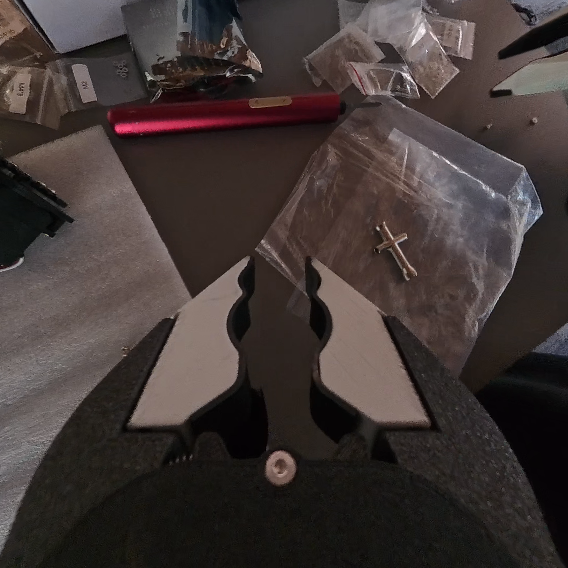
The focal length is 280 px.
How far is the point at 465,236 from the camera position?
0.714 ft

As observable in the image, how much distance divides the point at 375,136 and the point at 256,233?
0.128m

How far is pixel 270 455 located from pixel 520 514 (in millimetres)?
45

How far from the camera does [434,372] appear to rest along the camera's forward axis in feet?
0.244

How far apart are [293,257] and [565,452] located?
204 millimetres

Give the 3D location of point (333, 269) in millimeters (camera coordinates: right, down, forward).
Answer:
(36, -11, 202)

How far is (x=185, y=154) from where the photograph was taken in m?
0.206

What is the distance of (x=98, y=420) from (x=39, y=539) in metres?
0.021

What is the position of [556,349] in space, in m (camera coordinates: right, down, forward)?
(1.353, 0.321, 1.382)

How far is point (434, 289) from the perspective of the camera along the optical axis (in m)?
0.207

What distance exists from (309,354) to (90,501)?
14.9 centimetres

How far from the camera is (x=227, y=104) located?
197 millimetres

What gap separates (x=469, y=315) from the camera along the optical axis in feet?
0.674

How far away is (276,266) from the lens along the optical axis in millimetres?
198

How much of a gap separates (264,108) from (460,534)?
9.11 inches

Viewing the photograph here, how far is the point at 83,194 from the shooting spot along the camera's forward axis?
0.190 meters

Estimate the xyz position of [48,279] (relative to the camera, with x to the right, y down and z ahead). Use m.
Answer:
(-0.148, -0.003, 0.177)

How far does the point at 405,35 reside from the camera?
235mm
